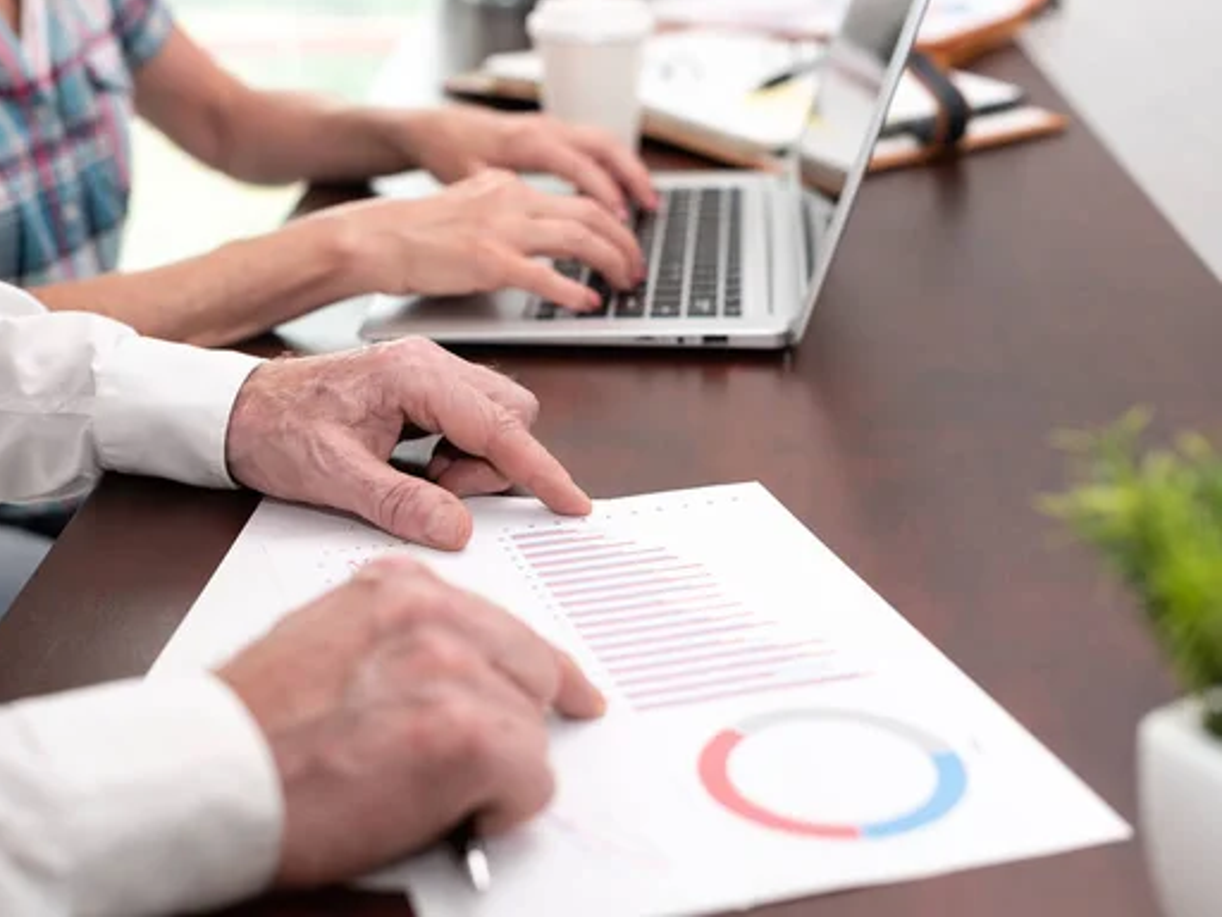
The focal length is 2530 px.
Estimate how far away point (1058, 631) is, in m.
1.174
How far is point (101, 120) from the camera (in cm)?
179.6
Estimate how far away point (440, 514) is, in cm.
125.0
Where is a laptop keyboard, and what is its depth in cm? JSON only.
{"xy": [676, 261], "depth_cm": 158.2}
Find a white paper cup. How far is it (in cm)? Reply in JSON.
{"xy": [593, 58], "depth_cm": 178.8}
